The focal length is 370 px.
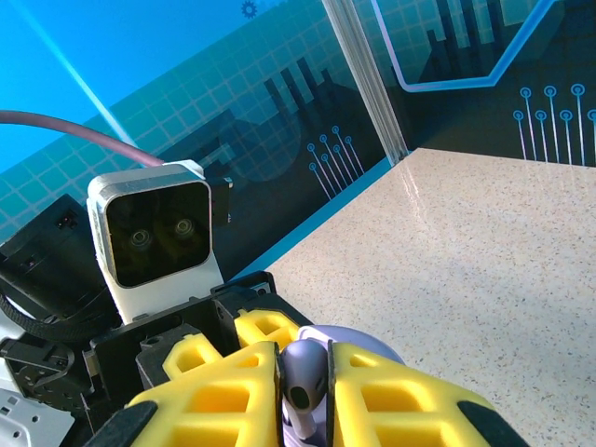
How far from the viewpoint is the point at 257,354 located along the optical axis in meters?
0.082

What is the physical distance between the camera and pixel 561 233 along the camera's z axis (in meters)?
0.483

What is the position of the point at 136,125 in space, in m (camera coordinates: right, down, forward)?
(-0.296, -0.186, 0.659)

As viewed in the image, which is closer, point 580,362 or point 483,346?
point 580,362

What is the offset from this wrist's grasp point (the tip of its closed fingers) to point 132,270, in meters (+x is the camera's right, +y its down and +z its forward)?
(-0.069, -0.017, 0.054)

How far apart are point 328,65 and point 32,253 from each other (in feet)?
2.421

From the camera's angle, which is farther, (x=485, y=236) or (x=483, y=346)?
(x=485, y=236)

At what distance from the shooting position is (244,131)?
751mm

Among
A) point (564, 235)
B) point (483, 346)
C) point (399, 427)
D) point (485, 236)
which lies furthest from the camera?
point (485, 236)

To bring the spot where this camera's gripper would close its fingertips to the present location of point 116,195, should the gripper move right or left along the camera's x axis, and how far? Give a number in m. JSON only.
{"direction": "left", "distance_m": 0.065}

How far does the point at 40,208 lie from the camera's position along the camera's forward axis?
623 mm

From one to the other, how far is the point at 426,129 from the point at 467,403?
0.826 meters

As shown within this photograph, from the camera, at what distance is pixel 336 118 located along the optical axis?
0.838 meters

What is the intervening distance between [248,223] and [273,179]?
0.371ft

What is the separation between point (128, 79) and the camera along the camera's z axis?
636mm

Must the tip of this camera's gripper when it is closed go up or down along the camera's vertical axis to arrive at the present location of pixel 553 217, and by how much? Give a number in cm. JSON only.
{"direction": "up", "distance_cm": 4.9}

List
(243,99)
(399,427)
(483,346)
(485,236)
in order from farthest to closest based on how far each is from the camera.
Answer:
(243,99), (485,236), (483,346), (399,427)

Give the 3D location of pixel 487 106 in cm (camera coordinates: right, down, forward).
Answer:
(33.4, -21.4, 64.2)

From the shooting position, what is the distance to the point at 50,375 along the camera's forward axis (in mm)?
237

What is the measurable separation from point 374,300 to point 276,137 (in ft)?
1.370

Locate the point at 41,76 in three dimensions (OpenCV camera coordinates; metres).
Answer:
(-0.416, -0.243, 0.581)

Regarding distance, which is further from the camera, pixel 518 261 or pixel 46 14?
pixel 46 14

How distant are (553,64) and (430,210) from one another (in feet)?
0.907

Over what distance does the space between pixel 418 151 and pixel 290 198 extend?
1.053 feet

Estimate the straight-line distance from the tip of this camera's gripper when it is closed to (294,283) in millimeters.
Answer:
588

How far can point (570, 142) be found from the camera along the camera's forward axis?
55.9cm

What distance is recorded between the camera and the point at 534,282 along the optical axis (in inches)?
17.52
